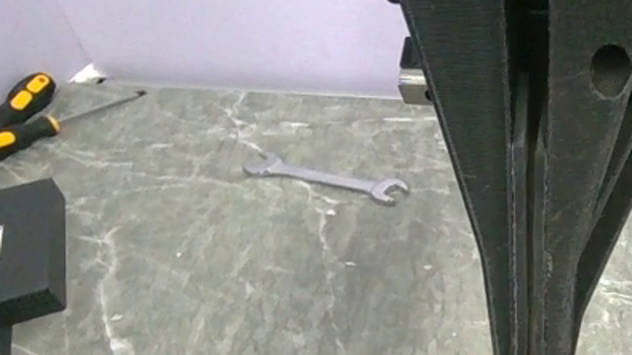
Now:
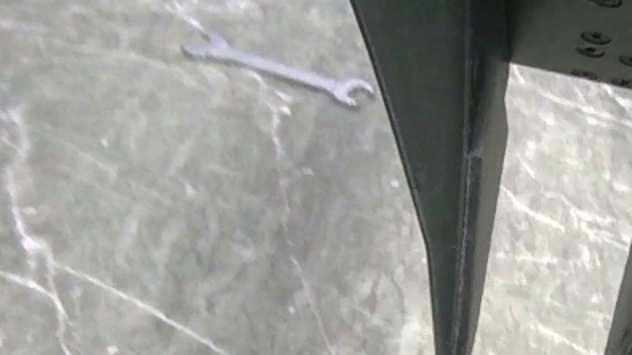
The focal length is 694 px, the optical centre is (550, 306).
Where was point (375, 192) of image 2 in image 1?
[410, 276]
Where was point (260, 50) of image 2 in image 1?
[309, 163]
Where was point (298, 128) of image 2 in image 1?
[342, 227]
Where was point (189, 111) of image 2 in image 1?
[249, 220]
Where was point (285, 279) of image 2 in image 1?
out of view
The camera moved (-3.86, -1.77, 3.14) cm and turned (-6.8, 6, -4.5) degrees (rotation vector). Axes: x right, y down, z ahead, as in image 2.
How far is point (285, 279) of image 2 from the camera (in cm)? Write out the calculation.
Same point in image 1: out of view, so can't triangulate
Depth ≈ 47.2 cm
